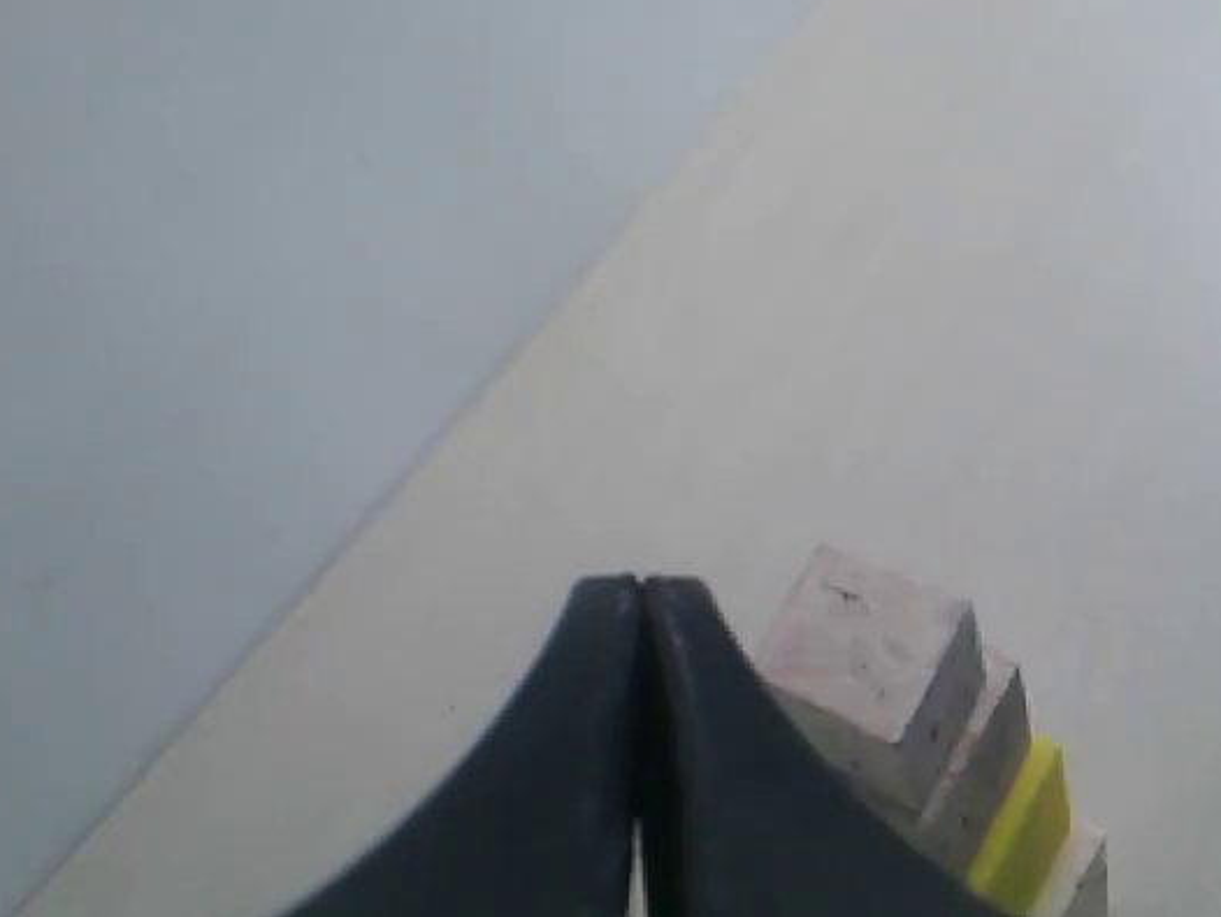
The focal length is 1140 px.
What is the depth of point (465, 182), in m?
0.614
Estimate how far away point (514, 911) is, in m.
0.062
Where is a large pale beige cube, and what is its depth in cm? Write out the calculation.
Location: (867, 658)
Edges: (770, 632), (967, 720)
Apparent size = √((967 − 770)² + (720 − 632)²) = 216 px
True size ≈ 5.2 cm
Depth = focal length × true size ÷ apparent size = 1140 × 5.2 ÷ 216 = 27.4 cm
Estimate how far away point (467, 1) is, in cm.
57.4
